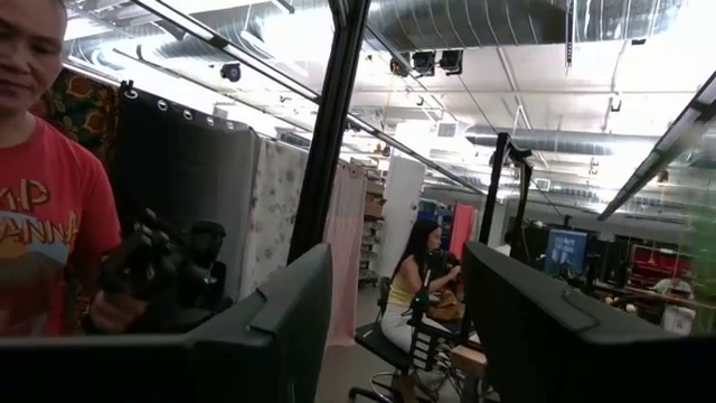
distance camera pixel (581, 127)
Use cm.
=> about 461.4 centimeters
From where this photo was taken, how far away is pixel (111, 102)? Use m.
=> about 1.852 meters
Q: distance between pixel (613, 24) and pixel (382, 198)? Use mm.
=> about 4207 millimeters
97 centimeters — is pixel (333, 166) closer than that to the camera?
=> yes
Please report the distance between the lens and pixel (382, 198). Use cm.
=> about 597.8 centimeters
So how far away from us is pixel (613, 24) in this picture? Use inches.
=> about 79.6 inches
